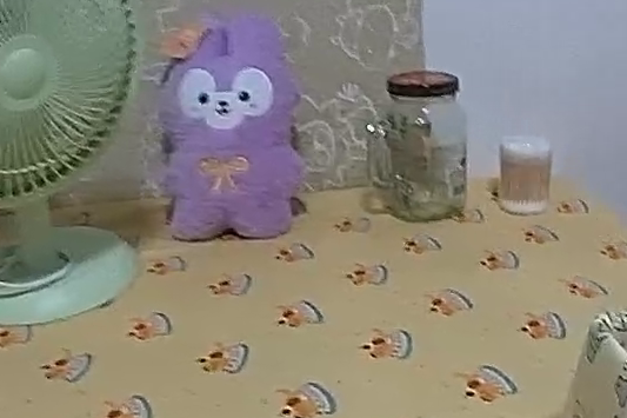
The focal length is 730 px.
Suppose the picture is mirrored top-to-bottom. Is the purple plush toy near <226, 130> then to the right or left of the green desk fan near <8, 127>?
right
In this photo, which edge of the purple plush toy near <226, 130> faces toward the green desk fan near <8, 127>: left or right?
left
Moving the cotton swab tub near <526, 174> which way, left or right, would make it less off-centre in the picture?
left
